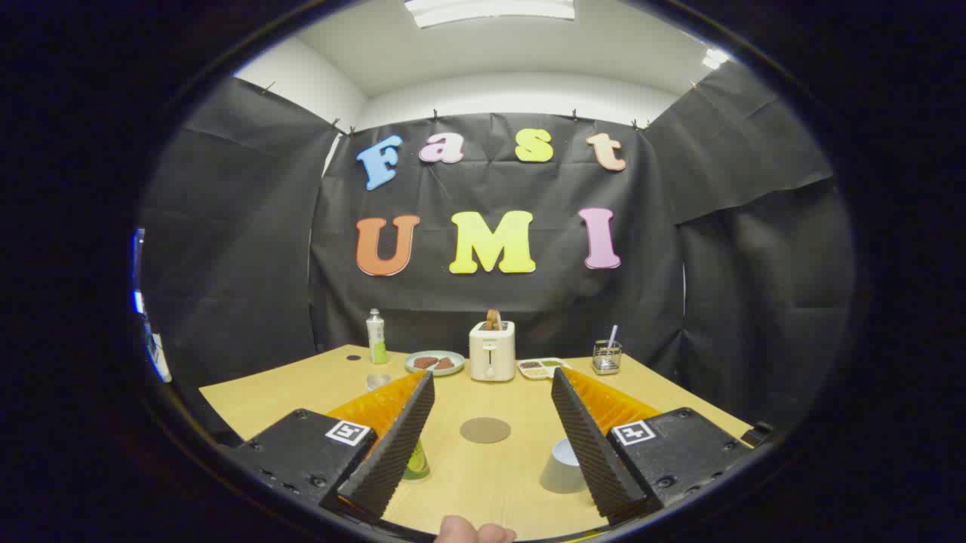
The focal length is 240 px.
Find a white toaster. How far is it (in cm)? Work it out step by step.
Pixel: (491, 342)
Endpoints: (469, 351), (514, 350)
Size in the image = sqrt((514 - 469)^2 + (351 - 350)^2) = 45 px
Physical size ≈ 12.2 cm
Distance from the camera = focal length * physical size / size in the image = 240 * 12.2 / 45 = 65.1 cm
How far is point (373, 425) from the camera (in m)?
0.076
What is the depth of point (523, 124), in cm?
103.0
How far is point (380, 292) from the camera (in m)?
0.959
